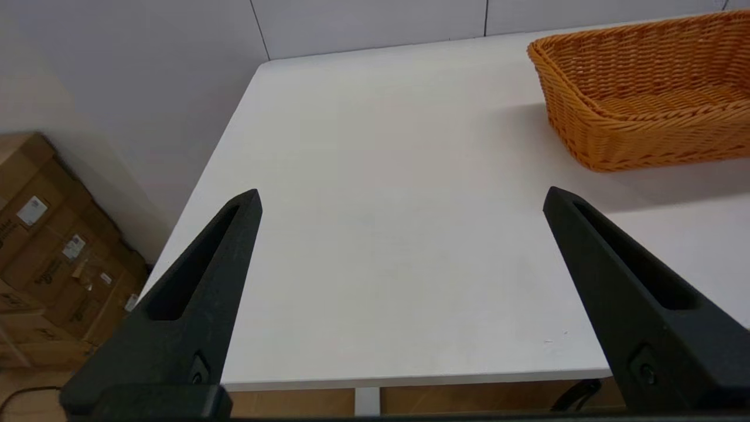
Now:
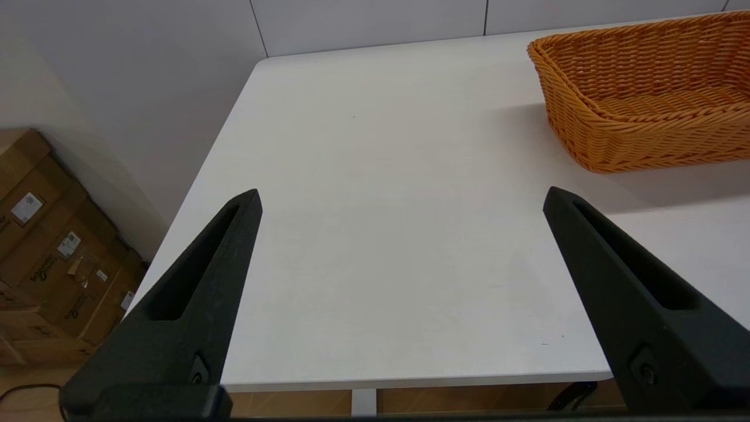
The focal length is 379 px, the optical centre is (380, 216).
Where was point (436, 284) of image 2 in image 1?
[437, 284]
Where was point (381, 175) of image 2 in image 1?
[382, 176]
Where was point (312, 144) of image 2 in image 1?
[313, 145]
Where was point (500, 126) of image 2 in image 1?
[500, 126]
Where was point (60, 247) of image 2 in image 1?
[64, 250]
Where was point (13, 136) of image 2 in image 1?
[17, 141]
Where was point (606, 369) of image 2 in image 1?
[606, 368]
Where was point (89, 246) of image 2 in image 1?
[94, 249]
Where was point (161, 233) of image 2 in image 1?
[165, 235]
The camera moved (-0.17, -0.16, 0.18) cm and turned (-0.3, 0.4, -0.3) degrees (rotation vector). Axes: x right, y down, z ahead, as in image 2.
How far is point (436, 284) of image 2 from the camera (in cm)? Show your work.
Same point in image 1: (437, 284)
Lens distortion: small
Without the rotation = (437, 284) rotated by (0.3, -0.4, 0.3) degrees = (434, 282)
Disparity in x = 434 - 436 = -2 px, too small to triangulate
Depth by eye ~ 33.1 cm
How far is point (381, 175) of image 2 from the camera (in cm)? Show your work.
Same point in image 1: (382, 176)
Lens distortion: small
Without the rotation = (382, 176) rotated by (0.3, -0.4, 0.3) degrees = (380, 174)
Disparity in x = 380 - 381 = -1 px, too small to triangulate
Depth by eye ~ 43.5 cm
